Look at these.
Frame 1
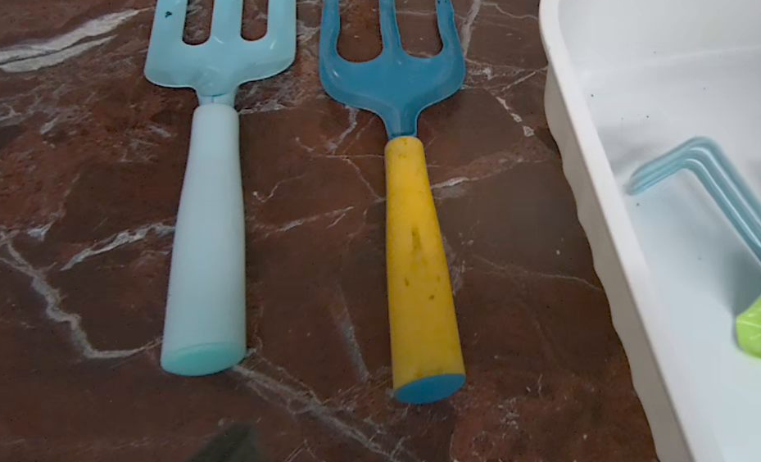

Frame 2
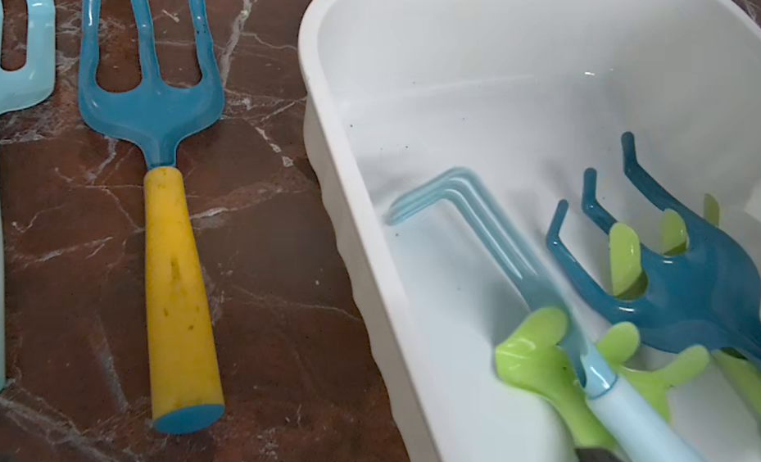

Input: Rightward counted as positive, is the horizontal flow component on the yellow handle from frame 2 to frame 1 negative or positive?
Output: positive
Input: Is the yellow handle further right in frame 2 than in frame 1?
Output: no
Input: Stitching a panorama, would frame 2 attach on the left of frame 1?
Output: no
